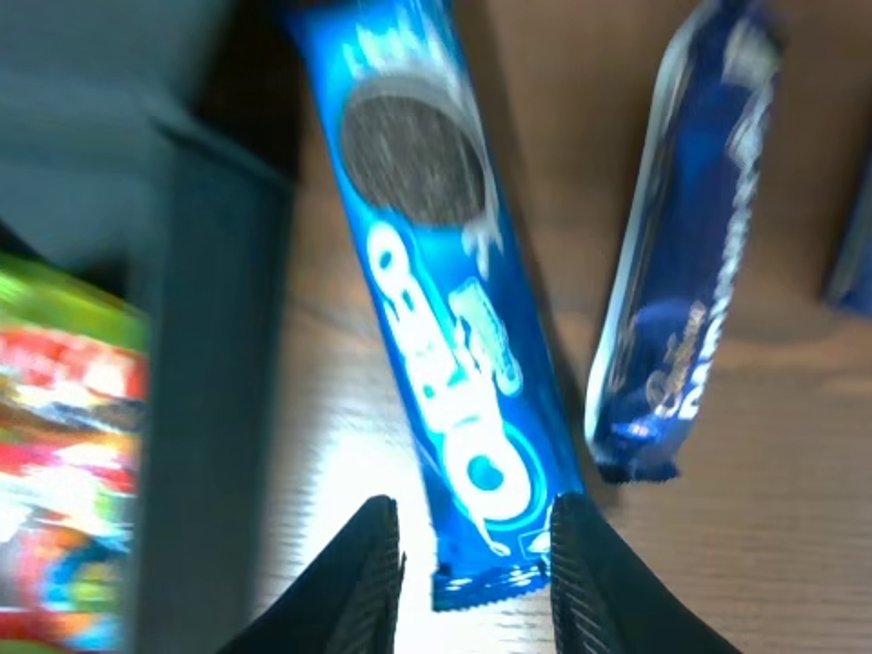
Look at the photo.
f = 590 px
Query: If the blue Oreo packet at (683, 244) were moved to the other side of the Cadbury packet at (433, 235), which way would it travel in the picture, right or left? Format: JSON
Result: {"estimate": "left"}
Query: Suppose an object were set at the exact midpoint of the blue Oreo packet at (683, 244) and the Cadbury packet at (433, 235). Would it show up right of the blue Oreo packet at (683, 244) in the image? Format: JSON
Result: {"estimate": "no"}
